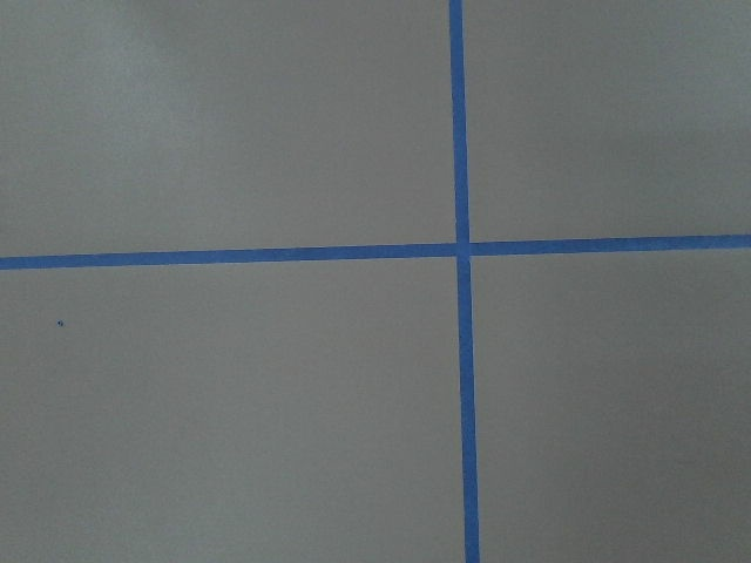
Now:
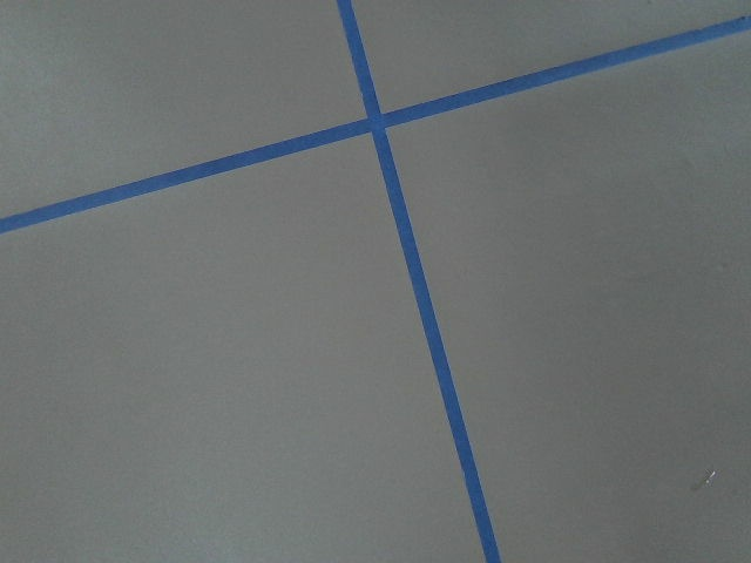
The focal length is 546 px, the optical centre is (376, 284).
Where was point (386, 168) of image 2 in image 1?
[462, 292]
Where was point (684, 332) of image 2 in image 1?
[723, 528]
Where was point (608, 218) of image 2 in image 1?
[668, 394]
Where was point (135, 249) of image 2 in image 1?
[217, 309]
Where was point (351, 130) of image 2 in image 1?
[438, 250]
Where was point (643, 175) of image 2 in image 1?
[713, 360]
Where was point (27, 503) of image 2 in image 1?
[57, 515]
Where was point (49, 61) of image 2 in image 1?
[190, 128]
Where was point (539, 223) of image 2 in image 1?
[598, 381]
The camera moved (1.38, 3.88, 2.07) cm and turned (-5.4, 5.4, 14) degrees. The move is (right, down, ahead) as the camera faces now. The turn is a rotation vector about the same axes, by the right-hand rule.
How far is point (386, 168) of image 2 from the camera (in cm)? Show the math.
In image 1: (462, 292)
Lens distortion: small
Without the rotation = (462, 292) rotated by (5.4, -5.4, -14) degrees = (404, 226)
Disparity in y = 226 - 168 = 58 px
Pixels from centre = 226 - 284 = -58 px
Depth = (focal length · move down - pixels from centre · move ahead) / disparity = (546 · 3.88 - (-58) · 2.07) / 58 = (2118.48 - (-120.06)) / 58 = 2238.54 / 58 = 38.6 cm
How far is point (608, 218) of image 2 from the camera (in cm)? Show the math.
In image 1: (668, 394)
Lens distortion: small
Without the rotation = (668, 394) rotated by (5.4, -5.4, -14) degrees = (614, 275)
Disparity in y = 275 - 218 = 57 px
Pixels from centre = 275 - 284 = -9 px
Depth = (focal length · move down - pixels from centre · move ahead) / disparity = (546 · 3.88 - (-9) · 2.07) / 57 = (2118.48 - (-18.63)) / 57 = 2137.11 / 57 = 37.5 cm
